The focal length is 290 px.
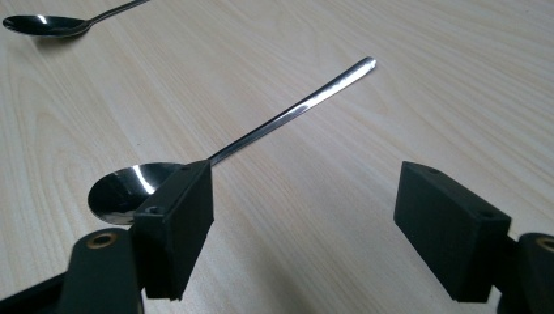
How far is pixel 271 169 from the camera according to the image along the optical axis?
0.157m

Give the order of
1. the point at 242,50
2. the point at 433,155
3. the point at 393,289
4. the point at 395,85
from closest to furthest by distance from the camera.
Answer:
the point at 393,289
the point at 433,155
the point at 395,85
the point at 242,50

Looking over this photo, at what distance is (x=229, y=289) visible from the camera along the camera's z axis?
12.8 centimetres

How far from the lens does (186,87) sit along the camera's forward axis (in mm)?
191

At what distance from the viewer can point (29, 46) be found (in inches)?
8.65

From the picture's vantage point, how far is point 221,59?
20.1cm

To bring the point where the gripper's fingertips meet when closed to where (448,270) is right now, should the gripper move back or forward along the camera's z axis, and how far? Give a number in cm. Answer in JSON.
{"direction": "back", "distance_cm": 3.8}

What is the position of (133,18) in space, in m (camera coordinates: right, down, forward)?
(-0.116, -0.112, 0.230)

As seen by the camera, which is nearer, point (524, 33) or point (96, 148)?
point (96, 148)

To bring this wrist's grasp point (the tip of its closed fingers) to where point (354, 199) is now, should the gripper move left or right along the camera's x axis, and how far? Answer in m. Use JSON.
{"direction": "right", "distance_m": 0.031}

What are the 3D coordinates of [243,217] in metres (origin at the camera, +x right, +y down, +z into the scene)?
(-0.017, 0.031, 0.144)

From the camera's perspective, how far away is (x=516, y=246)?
65 millimetres

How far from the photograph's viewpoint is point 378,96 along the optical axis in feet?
0.583

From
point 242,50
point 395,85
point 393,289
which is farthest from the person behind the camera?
point 242,50

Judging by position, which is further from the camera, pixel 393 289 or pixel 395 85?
pixel 395 85

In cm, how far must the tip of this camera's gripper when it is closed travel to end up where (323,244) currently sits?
4.5

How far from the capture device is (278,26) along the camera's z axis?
0.705ft

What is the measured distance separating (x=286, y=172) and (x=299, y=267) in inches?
1.95

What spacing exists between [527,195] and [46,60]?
0.320 meters

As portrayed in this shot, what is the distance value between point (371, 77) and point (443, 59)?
5.2cm

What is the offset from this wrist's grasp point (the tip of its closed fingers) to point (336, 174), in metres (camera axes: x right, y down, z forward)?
(0.023, 0.003, 0.041)

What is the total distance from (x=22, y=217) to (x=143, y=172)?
2.77 inches

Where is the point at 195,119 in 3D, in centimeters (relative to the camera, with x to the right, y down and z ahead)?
(-5.0, -2.3, 17.7)

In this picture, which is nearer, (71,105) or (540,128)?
(540,128)

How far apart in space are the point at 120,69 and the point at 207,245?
0.476 feet

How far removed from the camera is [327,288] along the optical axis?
0.127 m

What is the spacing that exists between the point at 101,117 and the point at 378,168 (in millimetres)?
173
